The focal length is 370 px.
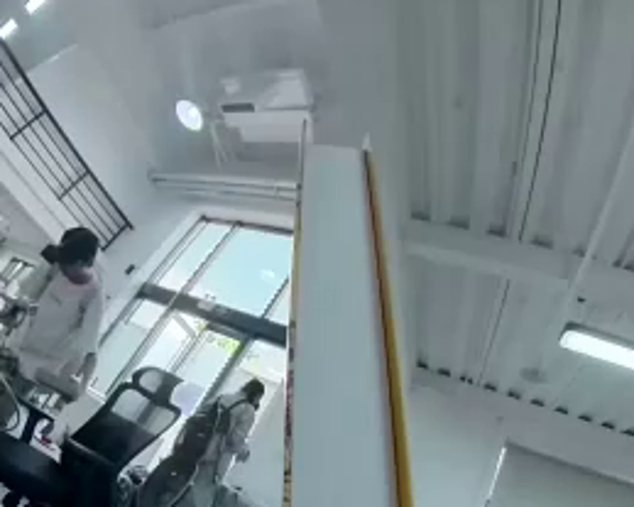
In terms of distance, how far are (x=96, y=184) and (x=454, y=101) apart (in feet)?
21.222

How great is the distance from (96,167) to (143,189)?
1067mm

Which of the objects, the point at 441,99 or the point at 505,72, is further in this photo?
the point at 441,99

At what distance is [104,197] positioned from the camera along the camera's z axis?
656.6 centimetres

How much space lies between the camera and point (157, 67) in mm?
6522

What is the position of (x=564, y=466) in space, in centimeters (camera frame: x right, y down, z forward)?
(262.6, 210.4, 300.0)

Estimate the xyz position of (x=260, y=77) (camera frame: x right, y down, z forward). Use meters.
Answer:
(-0.841, -2.678, 5.637)

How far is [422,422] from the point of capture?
3548 mm

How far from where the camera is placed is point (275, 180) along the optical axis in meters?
6.309

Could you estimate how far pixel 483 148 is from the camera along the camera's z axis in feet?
6.611

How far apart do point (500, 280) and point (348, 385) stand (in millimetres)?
2765

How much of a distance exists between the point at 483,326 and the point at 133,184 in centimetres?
669.1

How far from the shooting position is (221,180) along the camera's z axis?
673.4 cm

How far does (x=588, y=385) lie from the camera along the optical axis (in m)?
2.755

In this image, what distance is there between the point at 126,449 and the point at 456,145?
241.4 centimetres

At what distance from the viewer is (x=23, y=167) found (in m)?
5.321

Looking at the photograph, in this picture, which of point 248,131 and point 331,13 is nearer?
point 331,13

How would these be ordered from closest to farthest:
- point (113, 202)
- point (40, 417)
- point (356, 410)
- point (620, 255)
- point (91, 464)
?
point (356, 410) < point (91, 464) < point (40, 417) < point (620, 255) < point (113, 202)

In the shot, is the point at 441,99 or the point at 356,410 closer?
the point at 356,410

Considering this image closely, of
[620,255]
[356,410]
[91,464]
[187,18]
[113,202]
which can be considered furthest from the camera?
[113,202]

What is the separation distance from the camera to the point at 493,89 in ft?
5.845

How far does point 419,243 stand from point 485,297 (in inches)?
32.56

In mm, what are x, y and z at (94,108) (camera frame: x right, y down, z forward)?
(-3798, -2650, 6076)
